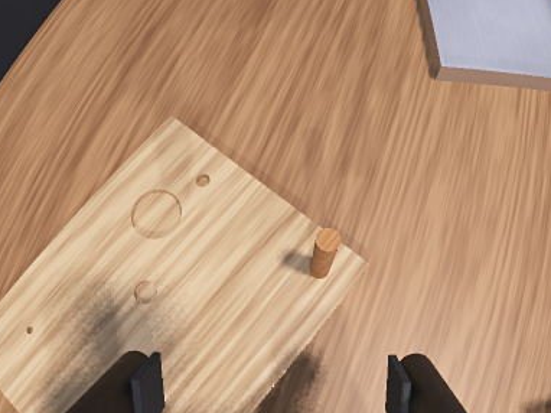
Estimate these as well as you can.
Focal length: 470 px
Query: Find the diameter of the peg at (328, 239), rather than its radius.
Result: 1 centimeter
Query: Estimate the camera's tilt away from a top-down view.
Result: 21 degrees
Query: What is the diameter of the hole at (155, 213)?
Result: 3 centimeters
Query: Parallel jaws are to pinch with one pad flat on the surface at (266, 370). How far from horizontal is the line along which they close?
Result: 90 degrees
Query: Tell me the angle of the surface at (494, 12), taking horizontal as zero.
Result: 0 degrees
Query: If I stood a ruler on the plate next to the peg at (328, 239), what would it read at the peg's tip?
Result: 5 centimeters
